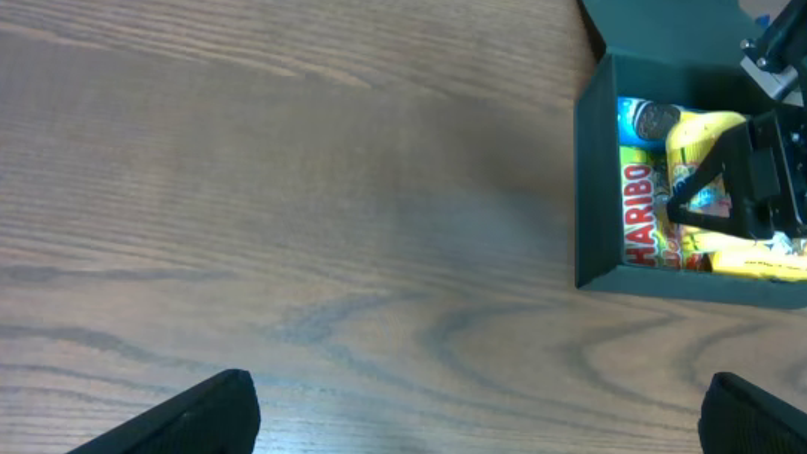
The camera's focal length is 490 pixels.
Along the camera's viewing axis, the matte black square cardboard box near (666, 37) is 43.7 centimeters out.
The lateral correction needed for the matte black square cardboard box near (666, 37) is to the right.
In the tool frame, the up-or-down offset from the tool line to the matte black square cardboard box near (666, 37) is 3.2 centimeters up.
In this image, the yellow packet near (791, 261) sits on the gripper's right.
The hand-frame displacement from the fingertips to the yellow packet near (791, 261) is 24.0 centimeters right, 11.3 centimeters down and 24.5 centimeters forward.
